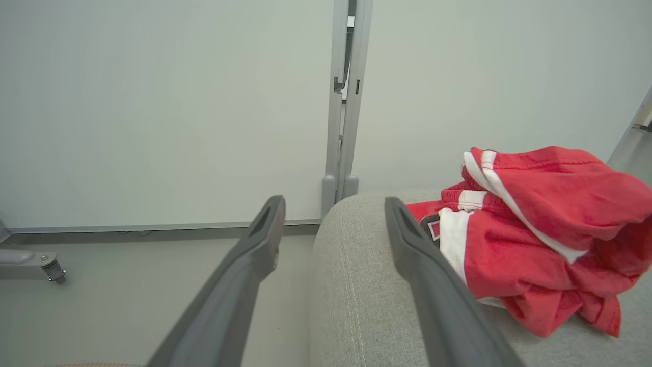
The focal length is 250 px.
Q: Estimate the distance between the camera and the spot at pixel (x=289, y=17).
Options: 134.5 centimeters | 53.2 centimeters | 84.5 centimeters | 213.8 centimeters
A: 53.2 centimeters
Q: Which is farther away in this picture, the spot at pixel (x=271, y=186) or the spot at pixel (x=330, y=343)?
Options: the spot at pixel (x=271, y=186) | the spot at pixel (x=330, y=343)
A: the spot at pixel (x=271, y=186)
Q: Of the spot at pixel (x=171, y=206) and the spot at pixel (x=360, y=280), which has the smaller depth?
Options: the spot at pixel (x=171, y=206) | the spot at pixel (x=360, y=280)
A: the spot at pixel (x=360, y=280)
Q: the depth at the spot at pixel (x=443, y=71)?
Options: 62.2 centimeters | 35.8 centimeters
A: 62.2 centimeters
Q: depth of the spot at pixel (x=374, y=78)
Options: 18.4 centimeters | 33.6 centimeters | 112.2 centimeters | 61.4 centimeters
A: 61.4 centimeters
